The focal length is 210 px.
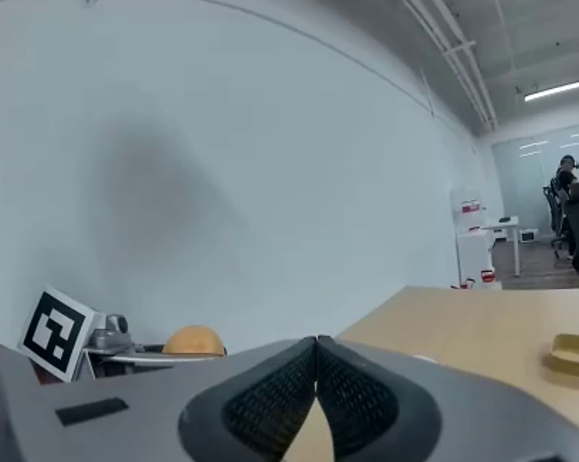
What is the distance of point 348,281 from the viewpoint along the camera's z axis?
80.9cm

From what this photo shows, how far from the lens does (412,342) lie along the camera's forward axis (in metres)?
0.566

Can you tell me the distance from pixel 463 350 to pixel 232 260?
27.36 inches

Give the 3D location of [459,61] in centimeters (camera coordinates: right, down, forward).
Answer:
(174.6, -184.9, 149.9)

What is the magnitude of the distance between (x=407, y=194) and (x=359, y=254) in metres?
0.610

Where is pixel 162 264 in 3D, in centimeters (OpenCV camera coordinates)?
(-29.9, 7.7, 47.5)

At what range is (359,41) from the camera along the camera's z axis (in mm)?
1129

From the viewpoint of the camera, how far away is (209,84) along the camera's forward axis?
1.875 feet

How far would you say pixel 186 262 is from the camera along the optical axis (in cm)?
50.8

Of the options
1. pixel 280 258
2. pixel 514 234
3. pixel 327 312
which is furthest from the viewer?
pixel 514 234

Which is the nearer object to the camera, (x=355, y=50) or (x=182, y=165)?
(x=182, y=165)

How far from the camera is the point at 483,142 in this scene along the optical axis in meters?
3.353

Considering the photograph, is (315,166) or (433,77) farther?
(433,77)

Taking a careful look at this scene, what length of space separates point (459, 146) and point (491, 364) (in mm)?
2952

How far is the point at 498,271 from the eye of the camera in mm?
2177

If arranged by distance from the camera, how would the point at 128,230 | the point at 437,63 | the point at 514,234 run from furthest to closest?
the point at 437,63 > the point at 514,234 > the point at 128,230

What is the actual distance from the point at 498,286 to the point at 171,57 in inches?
91.87

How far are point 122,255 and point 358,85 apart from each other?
1279 millimetres

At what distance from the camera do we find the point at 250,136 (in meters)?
0.638

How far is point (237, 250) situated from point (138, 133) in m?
0.394

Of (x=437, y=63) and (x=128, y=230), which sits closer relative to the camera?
(x=128, y=230)

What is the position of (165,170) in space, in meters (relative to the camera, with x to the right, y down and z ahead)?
(-0.310, -0.147, 0.497)

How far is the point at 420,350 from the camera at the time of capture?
0.510 m
